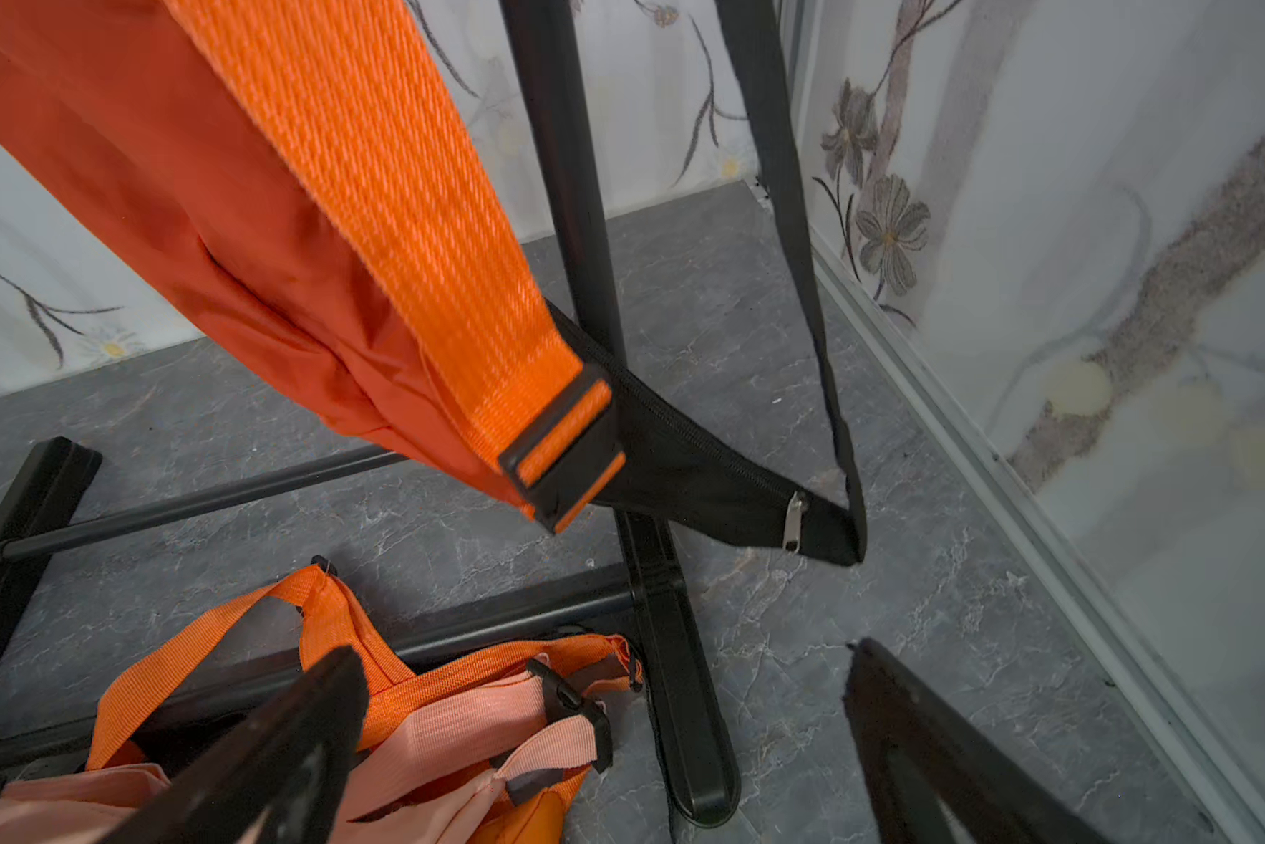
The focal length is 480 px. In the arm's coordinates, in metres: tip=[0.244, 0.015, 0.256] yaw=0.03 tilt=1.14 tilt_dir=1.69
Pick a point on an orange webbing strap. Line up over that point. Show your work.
Orange webbing strap: pixel (321, 60)
Spot straight below the gripper: (673, 764)
Offset right in the picture: about -0.044 m
Offset up in the picture: about 0.094 m
Picture right, in the arm's axes = (cos(yaw), sin(yaw)) = (cos(0.03), sin(0.03)) = (1.000, 0.030)
Picture up, in the arm's axes = (-sin(yaw), cos(yaw)) = (-0.030, 1.000)
Move = offset right * picture right + offset up * picture up = -0.044 * (1.000, 0.030) + 0.094 * (-0.030, 1.000) = (-0.047, 0.093) m
Goal = tip + move = (0.244, 0.015) + (-0.047, 0.093) = (0.197, 0.108) m
Distance to move = sqrt((-0.047)^2 + 0.093^2) = 0.104 m
Lined up already (within 0.02 m)? 0.104 >= 0.02, so no
